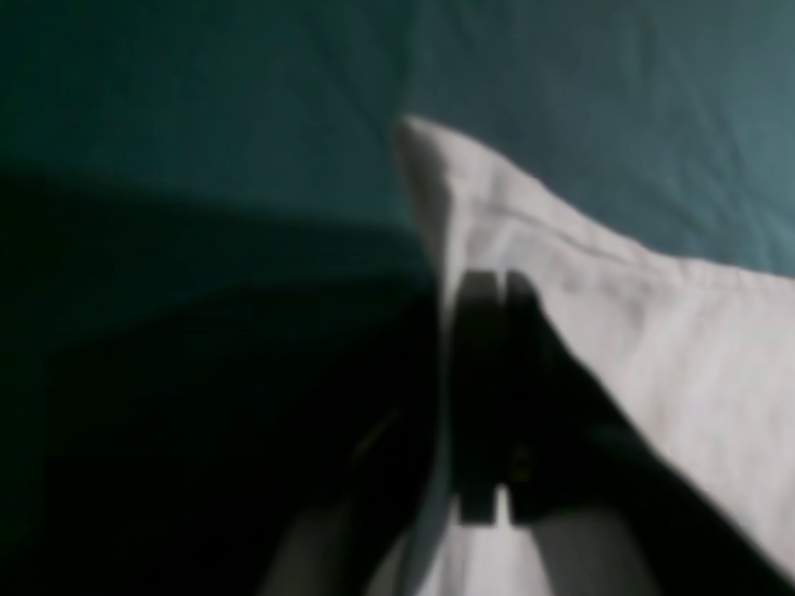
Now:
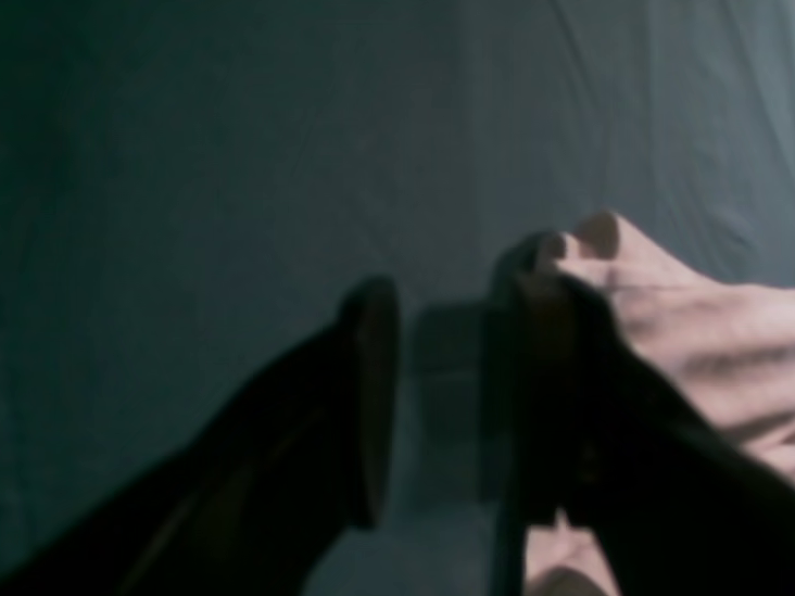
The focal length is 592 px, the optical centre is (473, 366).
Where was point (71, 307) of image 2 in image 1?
out of view
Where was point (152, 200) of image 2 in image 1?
out of view
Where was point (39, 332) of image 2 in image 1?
out of view
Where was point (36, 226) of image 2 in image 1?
out of view
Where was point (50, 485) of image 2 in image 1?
out of view
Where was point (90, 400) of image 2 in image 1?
out of view
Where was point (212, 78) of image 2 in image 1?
out of view
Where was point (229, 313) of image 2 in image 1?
out of view
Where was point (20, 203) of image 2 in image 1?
out of view
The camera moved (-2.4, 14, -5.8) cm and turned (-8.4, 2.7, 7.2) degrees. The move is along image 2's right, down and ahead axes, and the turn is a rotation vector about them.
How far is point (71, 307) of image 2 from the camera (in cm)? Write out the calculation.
Match in image 1: out of view, so can't triangulate
Depth ≈ 13.2 cm
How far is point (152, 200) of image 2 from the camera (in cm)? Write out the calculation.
Match in image 1: out of view, so can't triangulate
Depth ≈ 14.2 cm
